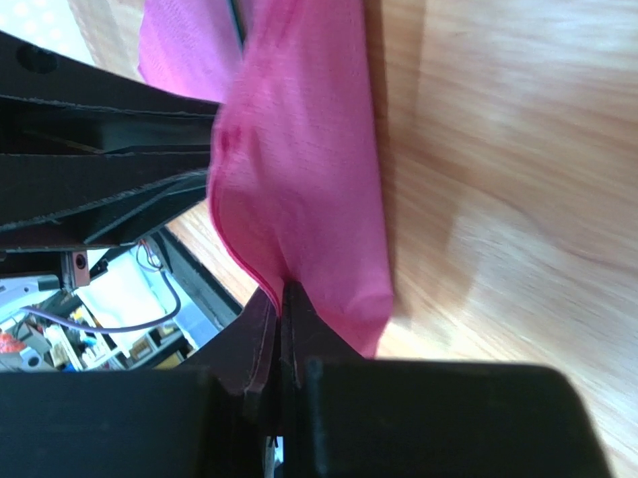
The spot at (289,83) is how far from the camera in millimeters?

about 110 mm

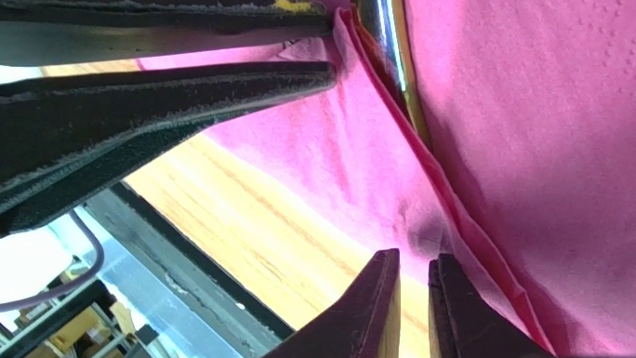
The spot at (576,46) is how far from the camera in millimeters?

about 87 mm

